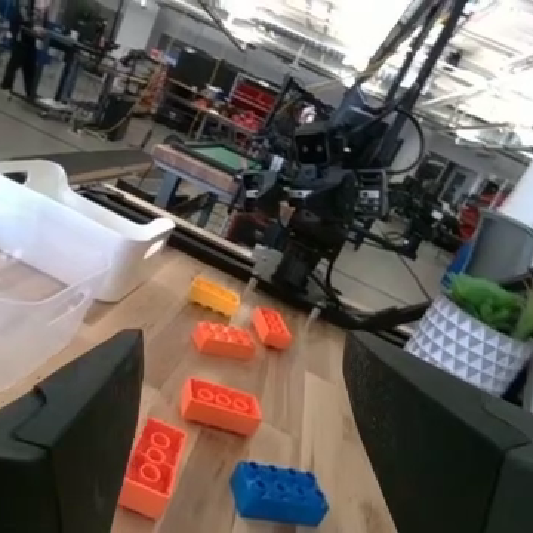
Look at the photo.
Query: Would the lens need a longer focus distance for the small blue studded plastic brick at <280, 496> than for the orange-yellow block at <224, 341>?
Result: No.
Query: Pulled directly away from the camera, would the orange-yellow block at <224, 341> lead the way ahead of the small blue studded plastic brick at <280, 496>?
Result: Yes.
